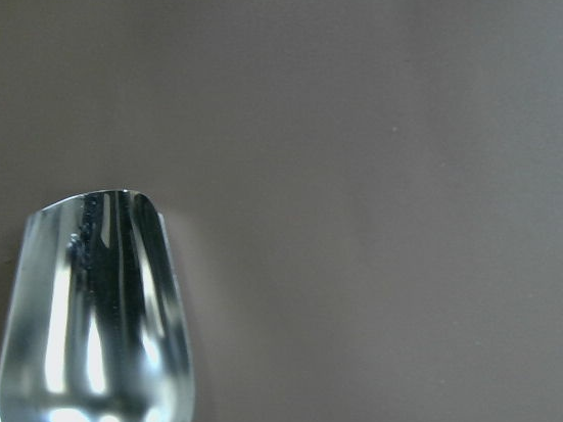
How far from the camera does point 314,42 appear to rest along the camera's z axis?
0.831 ft

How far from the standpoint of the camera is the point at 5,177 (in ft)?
0.881

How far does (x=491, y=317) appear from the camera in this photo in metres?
0.256

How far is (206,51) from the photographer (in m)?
0.257

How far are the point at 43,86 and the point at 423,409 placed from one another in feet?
0.912

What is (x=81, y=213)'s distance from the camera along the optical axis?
262 millimetres

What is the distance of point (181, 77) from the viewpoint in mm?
259

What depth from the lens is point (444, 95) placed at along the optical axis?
25.1 cm

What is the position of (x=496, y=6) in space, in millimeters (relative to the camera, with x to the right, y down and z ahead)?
(112, -107, 246)

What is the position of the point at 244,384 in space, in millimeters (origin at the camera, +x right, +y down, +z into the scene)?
(-21, 99, 268)

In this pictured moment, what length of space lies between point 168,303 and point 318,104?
0.138m

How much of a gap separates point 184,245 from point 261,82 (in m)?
0.099

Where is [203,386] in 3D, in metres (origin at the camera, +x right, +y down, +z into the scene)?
(-0.044, 0.100, 0.269)

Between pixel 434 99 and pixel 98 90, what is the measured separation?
7.20 inches

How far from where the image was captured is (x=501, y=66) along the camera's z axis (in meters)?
0.248

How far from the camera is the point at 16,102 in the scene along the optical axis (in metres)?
0.265

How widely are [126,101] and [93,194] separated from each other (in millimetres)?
54

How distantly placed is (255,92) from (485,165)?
0.425 feet
